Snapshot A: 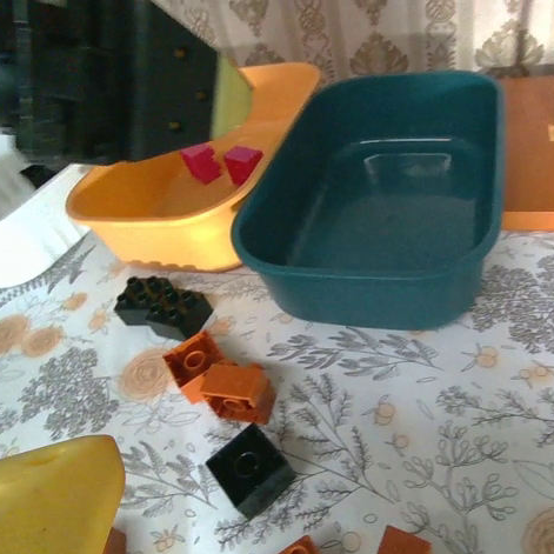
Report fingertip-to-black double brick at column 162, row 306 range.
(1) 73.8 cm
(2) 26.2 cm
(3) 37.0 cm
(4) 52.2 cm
(2) 26.2 cm
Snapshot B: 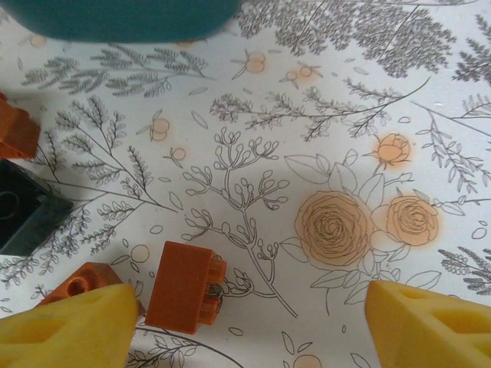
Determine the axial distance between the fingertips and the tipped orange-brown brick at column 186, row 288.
1.6 cm.
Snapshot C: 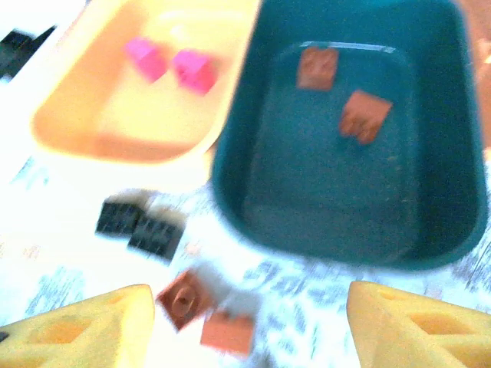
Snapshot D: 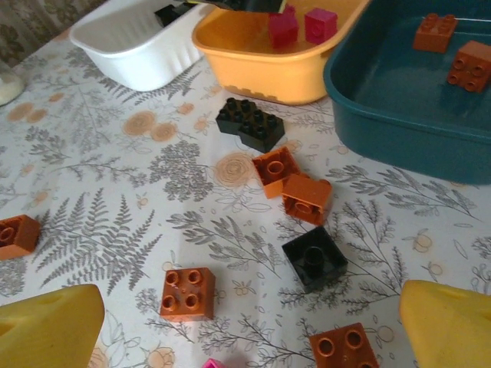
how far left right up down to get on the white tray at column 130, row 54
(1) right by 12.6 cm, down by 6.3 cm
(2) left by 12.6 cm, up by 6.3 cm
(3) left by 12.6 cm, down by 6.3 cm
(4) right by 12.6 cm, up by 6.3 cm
(2) left by 12.6 cm, up by 6.3 cm
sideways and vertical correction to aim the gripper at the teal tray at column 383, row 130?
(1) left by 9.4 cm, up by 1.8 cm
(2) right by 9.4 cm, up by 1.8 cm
(2) right by 9.4 cm, up by 1.8 cm
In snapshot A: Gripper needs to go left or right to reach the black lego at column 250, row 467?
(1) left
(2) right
(1) left
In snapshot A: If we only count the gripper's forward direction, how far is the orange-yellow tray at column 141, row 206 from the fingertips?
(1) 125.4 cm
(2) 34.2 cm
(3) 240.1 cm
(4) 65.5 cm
(2) 34.2 cm
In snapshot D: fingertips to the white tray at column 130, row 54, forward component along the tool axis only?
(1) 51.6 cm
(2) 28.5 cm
(2) 28.5 cm
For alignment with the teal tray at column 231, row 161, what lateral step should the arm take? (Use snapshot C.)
Left by 1.2 cm.
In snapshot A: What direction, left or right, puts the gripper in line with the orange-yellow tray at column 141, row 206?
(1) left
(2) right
(1) left
